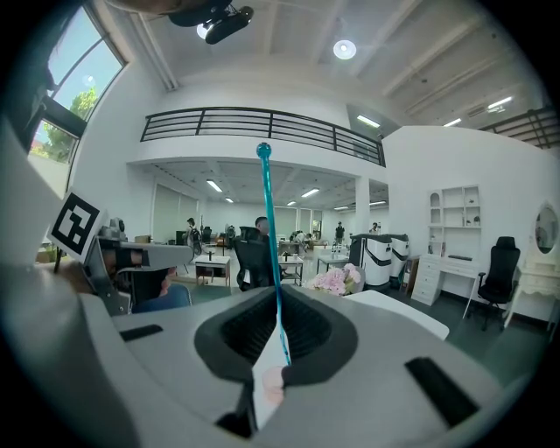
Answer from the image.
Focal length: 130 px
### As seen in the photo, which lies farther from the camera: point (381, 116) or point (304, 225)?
point (304, 225)

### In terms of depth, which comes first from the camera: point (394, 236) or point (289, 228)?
point (394, 236)

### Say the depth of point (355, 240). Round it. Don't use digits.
two hundred thirteen centimetres

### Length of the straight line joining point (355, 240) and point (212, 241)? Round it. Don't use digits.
five hundred seventy-two centimetres

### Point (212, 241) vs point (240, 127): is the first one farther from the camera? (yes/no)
yes

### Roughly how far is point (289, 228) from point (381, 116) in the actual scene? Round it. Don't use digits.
five hundred seventy-two centimetres

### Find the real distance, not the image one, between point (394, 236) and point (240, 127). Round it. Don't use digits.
three hundred sixty-eight centimetres

